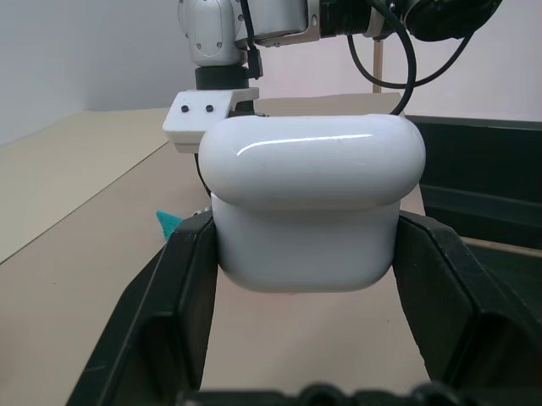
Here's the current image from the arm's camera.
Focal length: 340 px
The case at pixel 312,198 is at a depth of 7.3cm.
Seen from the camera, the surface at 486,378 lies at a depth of 6.2cm.
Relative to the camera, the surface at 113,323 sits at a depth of 6.1cm.
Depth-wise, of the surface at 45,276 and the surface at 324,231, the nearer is the surface at 324,231.
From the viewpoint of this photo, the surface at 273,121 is 7.5cm away.
